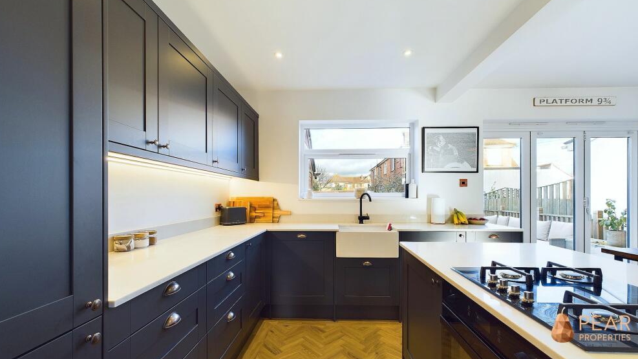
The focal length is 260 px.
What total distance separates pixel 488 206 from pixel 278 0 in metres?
3.41

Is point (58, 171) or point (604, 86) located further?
point (604, 86)

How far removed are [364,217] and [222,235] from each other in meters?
1.65

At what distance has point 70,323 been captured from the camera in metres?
0.74

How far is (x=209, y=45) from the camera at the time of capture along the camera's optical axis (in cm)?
224

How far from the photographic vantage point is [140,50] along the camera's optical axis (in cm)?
124

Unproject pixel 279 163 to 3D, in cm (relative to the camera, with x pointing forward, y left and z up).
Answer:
(327, 49, 20)

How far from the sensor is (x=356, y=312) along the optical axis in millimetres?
2626

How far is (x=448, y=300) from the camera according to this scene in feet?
3.69

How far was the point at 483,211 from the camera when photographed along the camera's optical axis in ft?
10.9

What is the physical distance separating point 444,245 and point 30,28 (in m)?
2.01

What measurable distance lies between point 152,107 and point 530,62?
10.8 feet

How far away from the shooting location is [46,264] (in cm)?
68

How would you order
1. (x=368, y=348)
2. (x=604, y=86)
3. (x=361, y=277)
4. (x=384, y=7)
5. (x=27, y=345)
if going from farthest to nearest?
1. (x=604, y=86)
2. (x=361, y=277)
3. (x=368, y=348)
4. (x=384, y=7)
5. (x=27, y=345)

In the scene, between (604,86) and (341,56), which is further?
(604,86)

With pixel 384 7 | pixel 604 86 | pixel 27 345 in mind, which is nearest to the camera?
pixel 27 345

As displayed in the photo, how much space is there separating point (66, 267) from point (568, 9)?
8.62 feet

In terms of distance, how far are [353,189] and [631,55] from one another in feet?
9.84

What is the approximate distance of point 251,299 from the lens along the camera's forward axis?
7.34 feet

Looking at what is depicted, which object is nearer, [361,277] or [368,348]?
[368,348]

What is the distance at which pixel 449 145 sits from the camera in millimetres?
3222

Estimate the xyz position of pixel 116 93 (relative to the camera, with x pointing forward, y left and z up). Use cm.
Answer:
(108, 83, 35)

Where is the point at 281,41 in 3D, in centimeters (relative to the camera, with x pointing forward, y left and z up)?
(220, 31, 116)
